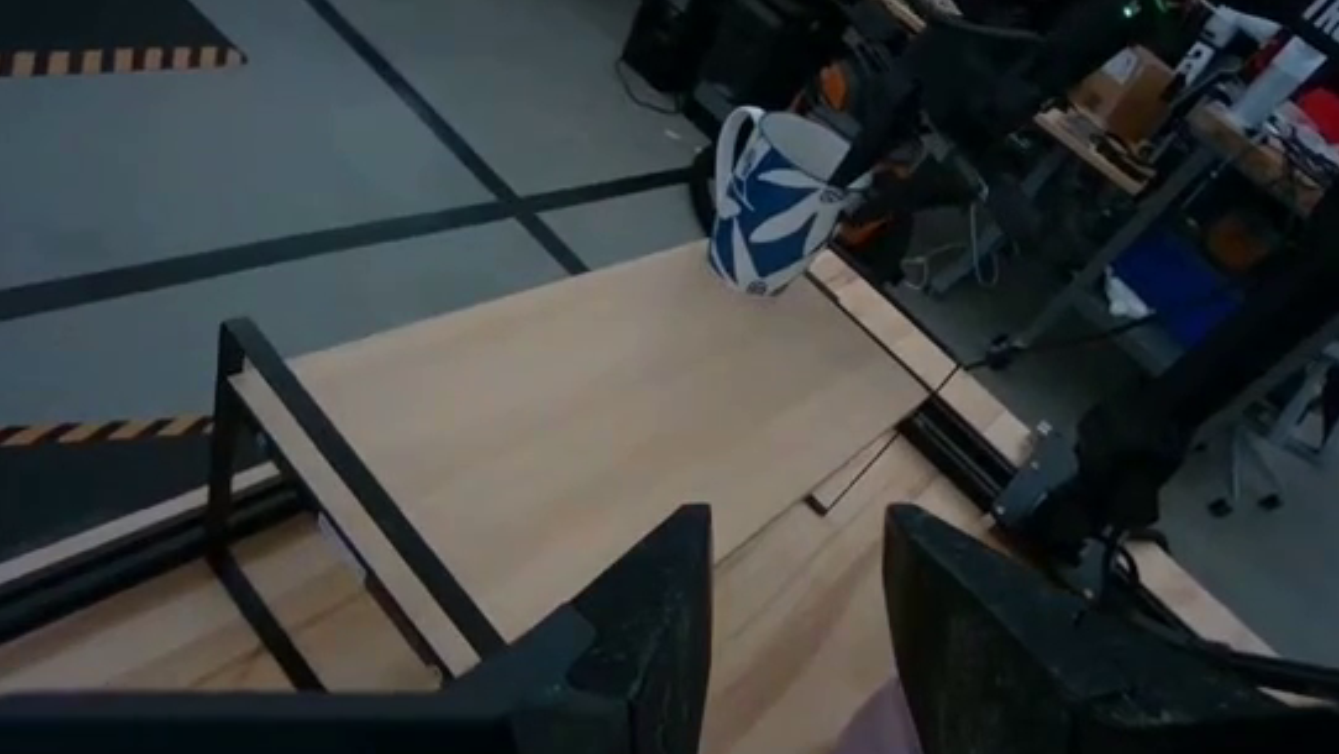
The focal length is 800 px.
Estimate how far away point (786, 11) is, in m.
2.692
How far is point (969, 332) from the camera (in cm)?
283.5
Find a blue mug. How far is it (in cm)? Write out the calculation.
Position in the image: (776, 201)
Edge pixels: (714, 270), (815, 124)
Apparent span = √((815 - 714)² + (270 - 124)²) = 178 px
True span ≈ 12.1 cm
Distance = focal length · true span / apparent span = 800 · 12.1 / 178 = 54.4 cm
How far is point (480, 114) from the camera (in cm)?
242.4
